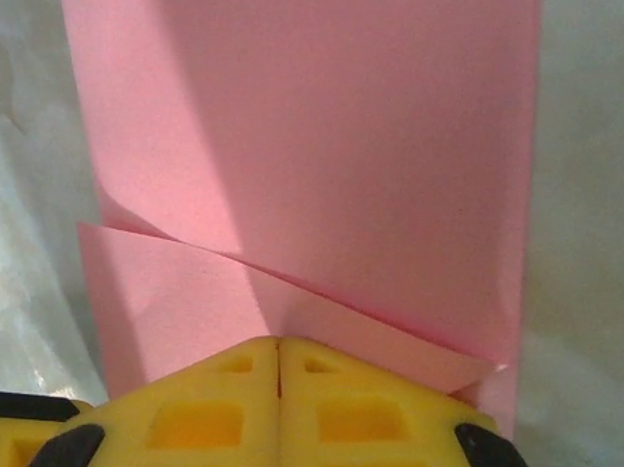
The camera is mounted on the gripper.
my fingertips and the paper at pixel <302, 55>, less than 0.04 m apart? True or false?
False
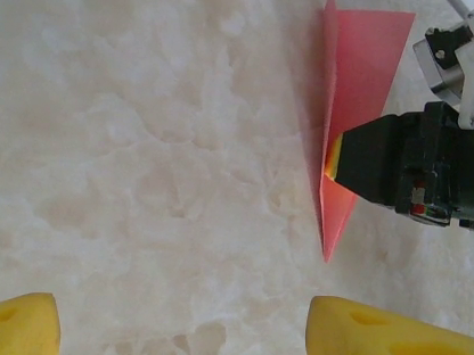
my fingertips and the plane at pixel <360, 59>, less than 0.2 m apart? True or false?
False
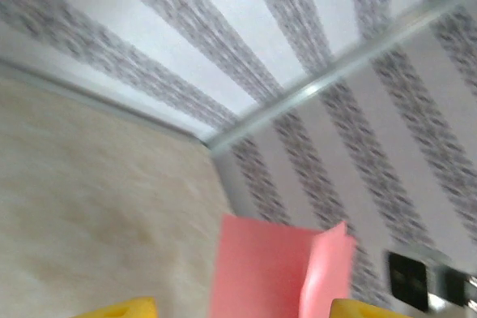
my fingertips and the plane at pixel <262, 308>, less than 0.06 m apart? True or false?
False
